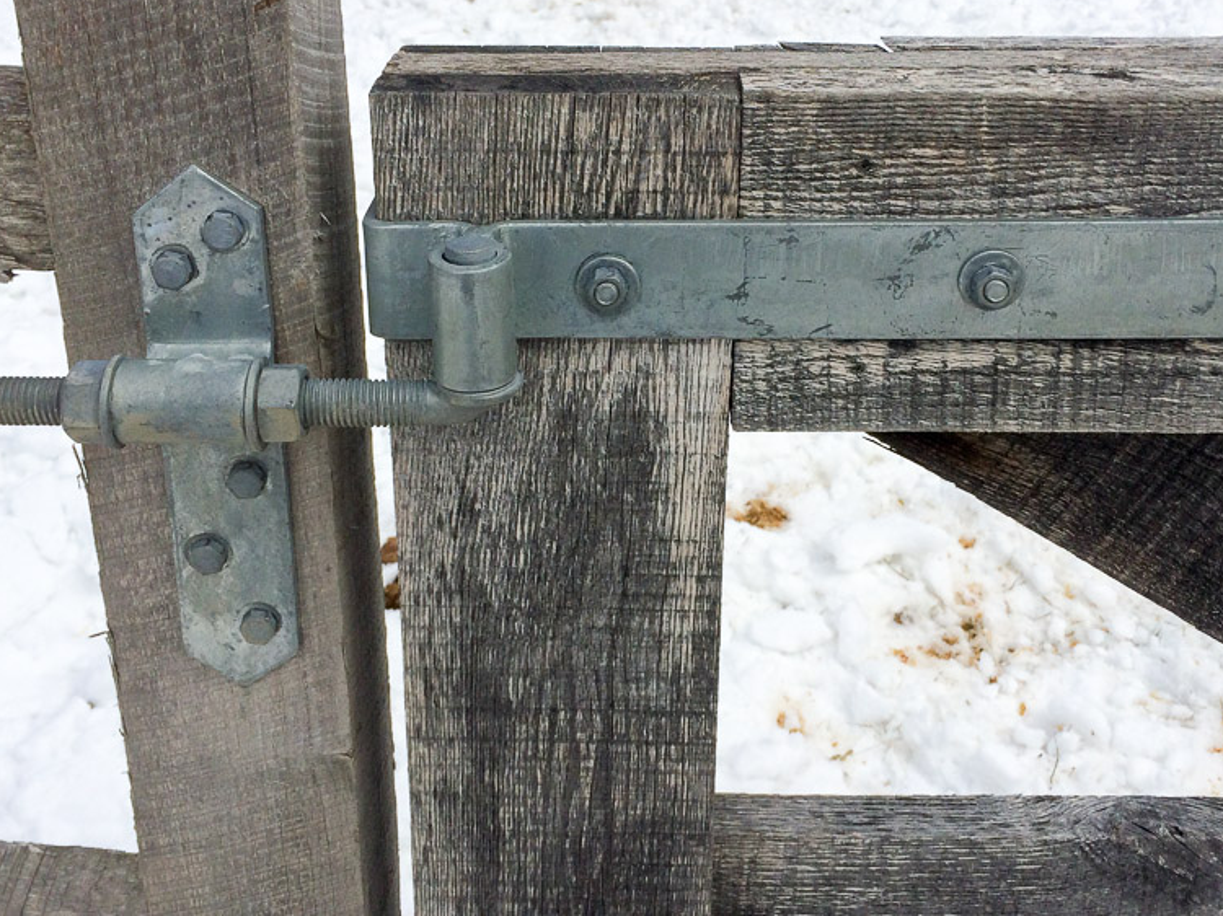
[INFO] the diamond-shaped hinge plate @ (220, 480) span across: 0.039 metres.
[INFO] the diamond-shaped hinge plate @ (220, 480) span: 0.180 metres.
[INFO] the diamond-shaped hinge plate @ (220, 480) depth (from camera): 0.709 metres.
